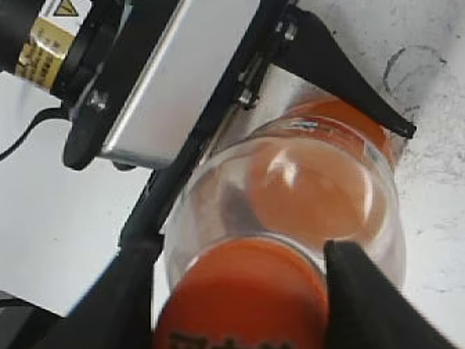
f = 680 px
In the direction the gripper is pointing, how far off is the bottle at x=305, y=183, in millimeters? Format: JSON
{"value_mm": 39}
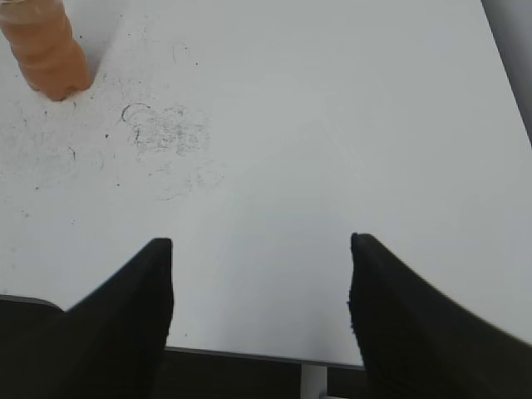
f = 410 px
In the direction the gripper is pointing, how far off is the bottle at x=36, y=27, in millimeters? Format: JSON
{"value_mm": 262}
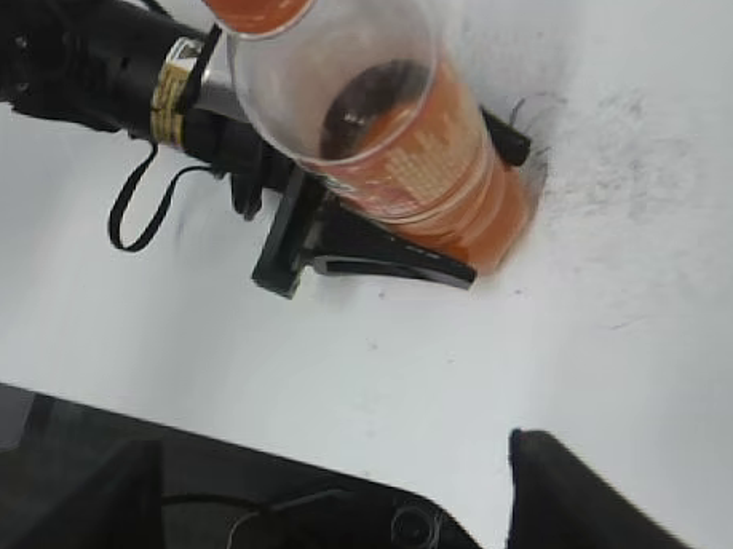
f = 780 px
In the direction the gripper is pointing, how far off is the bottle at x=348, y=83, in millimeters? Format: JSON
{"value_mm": 113}
